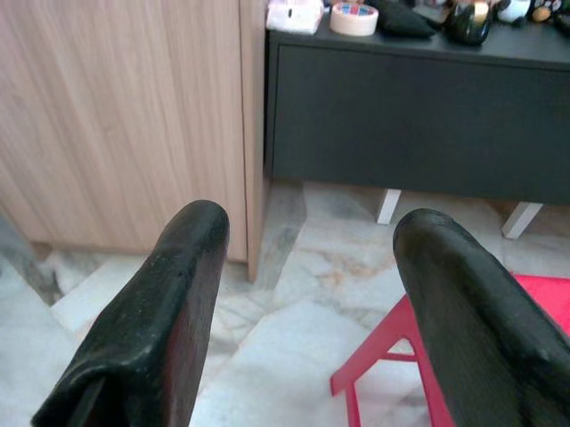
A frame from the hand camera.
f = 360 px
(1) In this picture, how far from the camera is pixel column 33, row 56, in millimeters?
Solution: 540mm
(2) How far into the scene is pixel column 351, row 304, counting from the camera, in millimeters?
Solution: 892mm
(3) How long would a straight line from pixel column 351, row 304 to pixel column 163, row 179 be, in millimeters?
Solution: 531mm
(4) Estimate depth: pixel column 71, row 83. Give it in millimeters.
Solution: 567mm
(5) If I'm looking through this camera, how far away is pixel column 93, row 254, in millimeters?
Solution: 950mm
